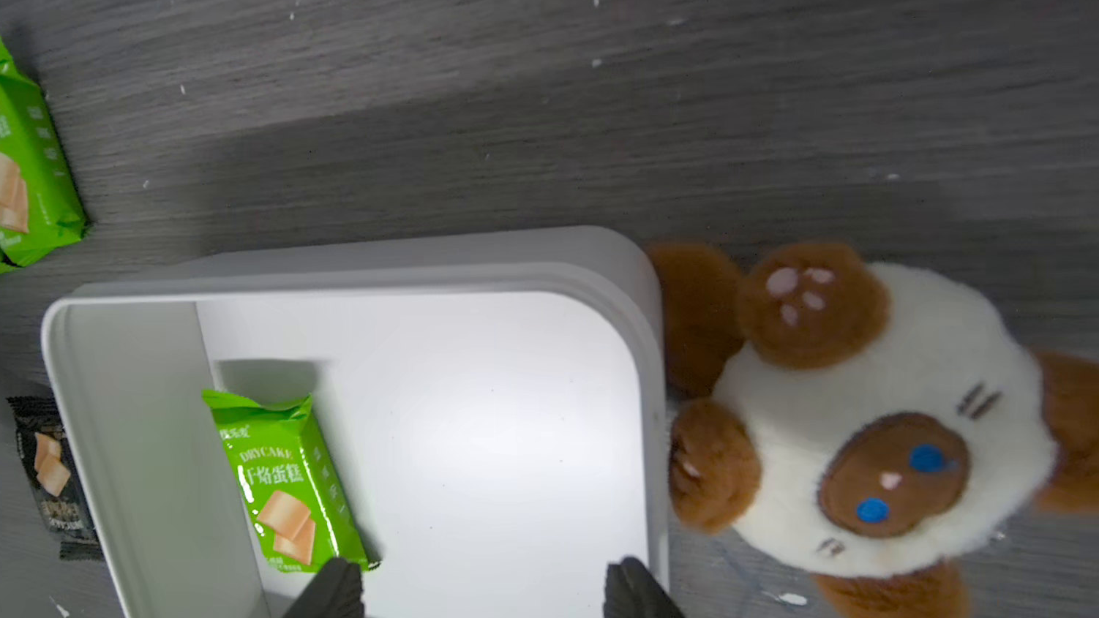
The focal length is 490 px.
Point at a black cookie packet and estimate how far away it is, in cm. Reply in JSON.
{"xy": [42, 440], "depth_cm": 24.2}
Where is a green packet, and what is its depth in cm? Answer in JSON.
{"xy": [276, 450], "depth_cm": 18.6}
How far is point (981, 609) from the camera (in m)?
0.138
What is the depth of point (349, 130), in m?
0.169
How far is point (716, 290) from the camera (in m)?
0.132
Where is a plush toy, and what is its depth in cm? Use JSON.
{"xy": [876, 426], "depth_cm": 10.3}
